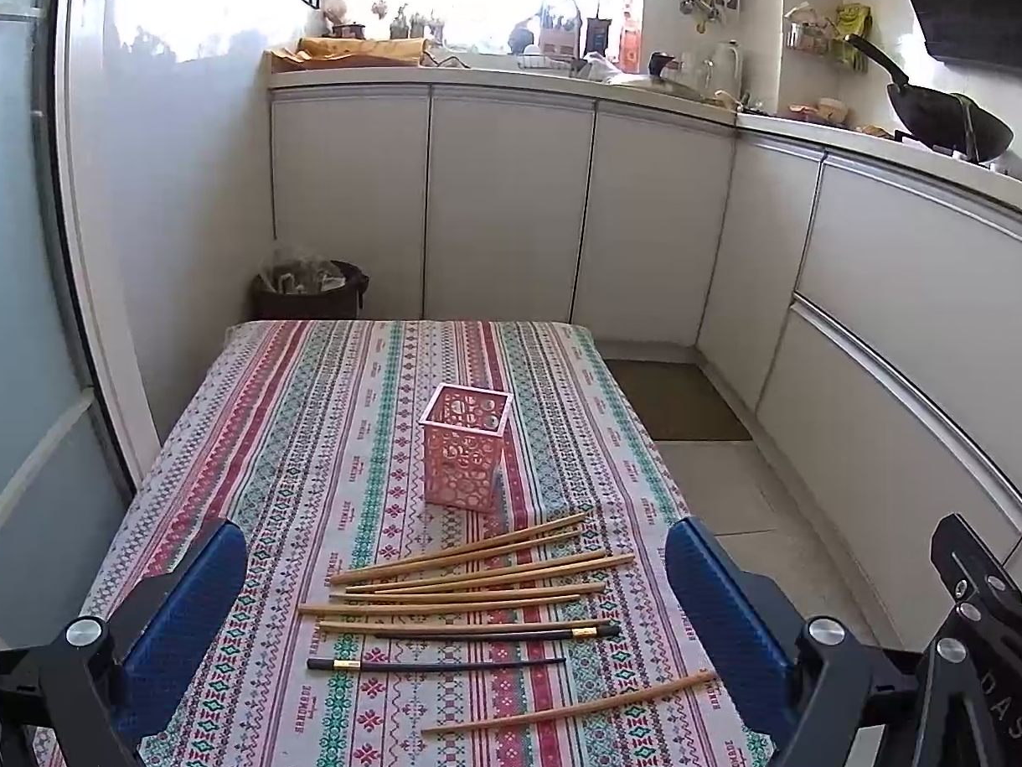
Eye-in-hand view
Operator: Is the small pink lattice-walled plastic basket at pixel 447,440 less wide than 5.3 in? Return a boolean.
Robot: true
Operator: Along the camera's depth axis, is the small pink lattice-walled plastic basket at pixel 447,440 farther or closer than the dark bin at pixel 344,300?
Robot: closer
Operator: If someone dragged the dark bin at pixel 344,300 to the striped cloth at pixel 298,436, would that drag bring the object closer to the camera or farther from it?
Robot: closer
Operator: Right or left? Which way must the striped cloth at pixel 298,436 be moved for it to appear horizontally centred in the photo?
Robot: right
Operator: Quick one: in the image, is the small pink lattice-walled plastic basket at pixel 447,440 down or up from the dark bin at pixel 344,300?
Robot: down
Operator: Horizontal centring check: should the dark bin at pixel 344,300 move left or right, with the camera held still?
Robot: right
